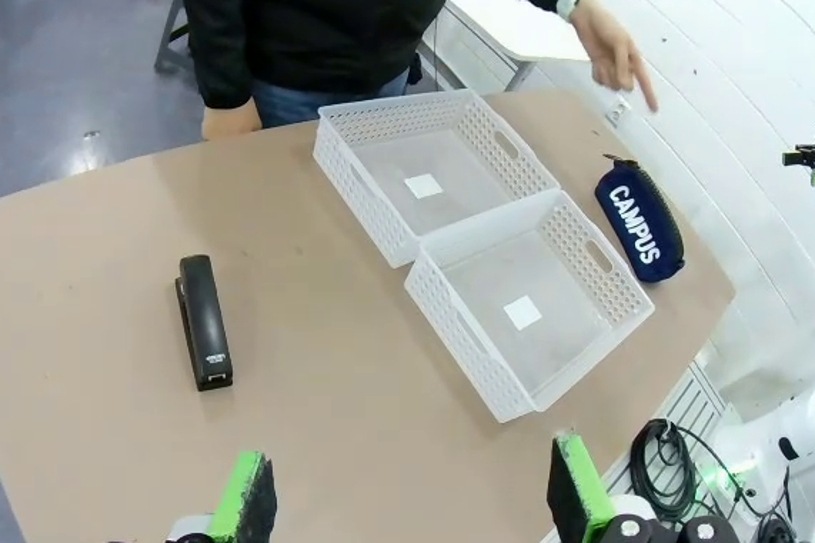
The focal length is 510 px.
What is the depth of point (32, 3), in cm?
182.3
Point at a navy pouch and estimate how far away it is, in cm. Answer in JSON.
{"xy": [628, 196], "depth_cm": 76.4}
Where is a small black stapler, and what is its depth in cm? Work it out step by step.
Position in the image: (197, 295)
Endpoints: (189, 258), (216, 388)
Size in pixels = √((216 - 189)² + (388 - 258)²) = 133 px
True size ≈ 11.8 cm
Depth = focal length · true size / size in pixels = 510 · 11.8 / 133 = 45.2 cm
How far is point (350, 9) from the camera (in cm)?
57.2
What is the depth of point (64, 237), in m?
0.453
